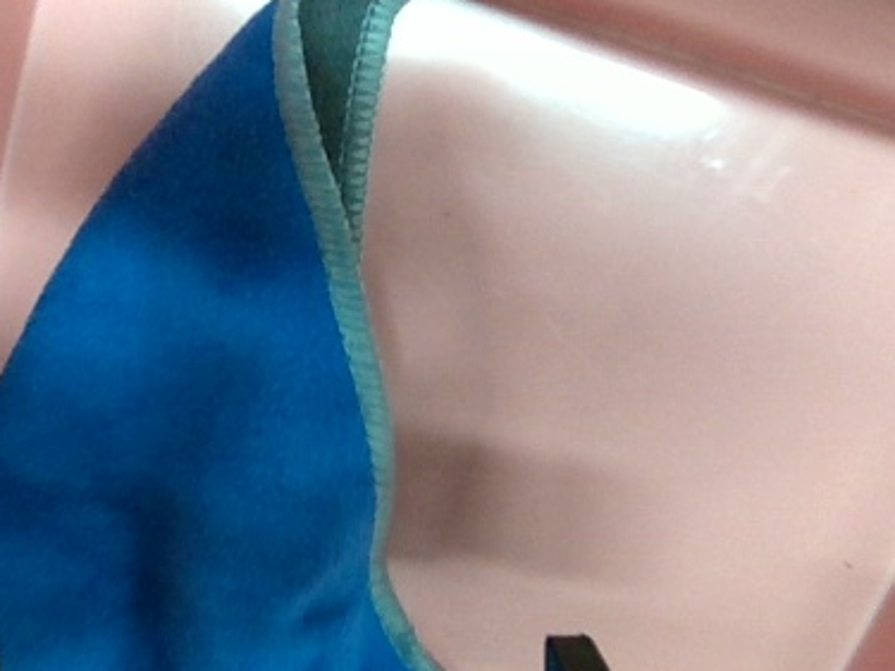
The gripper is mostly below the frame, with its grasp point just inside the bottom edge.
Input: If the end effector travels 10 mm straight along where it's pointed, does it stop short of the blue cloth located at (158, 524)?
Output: yes
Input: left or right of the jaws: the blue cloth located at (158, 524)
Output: left
